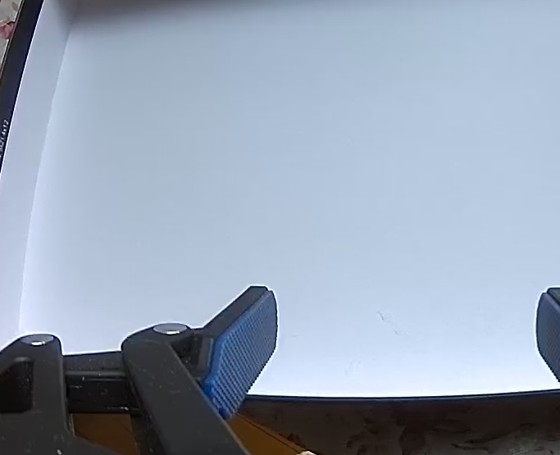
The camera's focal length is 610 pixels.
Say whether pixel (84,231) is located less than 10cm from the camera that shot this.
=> No.
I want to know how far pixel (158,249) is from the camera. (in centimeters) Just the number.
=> 26
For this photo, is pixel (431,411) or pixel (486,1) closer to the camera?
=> pixel (431,411)
